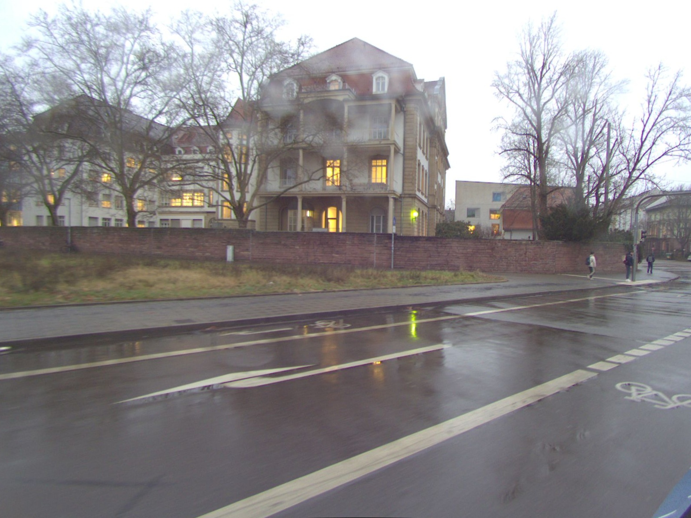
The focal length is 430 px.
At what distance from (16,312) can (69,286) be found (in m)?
2.42

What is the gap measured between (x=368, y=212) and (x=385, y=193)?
4068 millimetres

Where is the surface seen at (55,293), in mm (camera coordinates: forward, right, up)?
(10532, -6912, -794)

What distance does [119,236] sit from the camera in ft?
118

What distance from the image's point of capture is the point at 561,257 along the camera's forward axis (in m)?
30.1

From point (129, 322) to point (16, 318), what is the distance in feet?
6.30

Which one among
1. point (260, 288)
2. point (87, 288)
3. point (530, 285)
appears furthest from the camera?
point (530, 285)

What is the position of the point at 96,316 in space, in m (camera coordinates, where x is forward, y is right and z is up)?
(8.68, -4.89, -1.09)

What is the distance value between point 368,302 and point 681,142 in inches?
1145

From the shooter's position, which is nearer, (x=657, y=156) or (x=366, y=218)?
(x=657, y=156)

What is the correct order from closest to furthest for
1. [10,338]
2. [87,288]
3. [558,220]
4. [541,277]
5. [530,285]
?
[10,338]
[87,288]
[530,285]
[541,277]
[558,220]

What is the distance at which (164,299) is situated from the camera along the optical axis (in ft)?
35.6

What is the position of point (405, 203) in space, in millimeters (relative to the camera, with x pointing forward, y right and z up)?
(40695, 5775, 5156)

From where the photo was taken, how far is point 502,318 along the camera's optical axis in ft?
33.4

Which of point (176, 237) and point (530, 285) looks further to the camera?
point (176, 237)

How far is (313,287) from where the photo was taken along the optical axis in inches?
566

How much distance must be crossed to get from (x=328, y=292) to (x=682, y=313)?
388 inches

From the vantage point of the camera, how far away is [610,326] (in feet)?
29.9

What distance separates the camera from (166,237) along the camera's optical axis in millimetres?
33999

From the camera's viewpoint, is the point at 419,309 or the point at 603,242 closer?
the point at 419,309

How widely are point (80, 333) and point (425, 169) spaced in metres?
44.3

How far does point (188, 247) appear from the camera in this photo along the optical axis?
33.2 meters

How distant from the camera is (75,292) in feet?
35.1
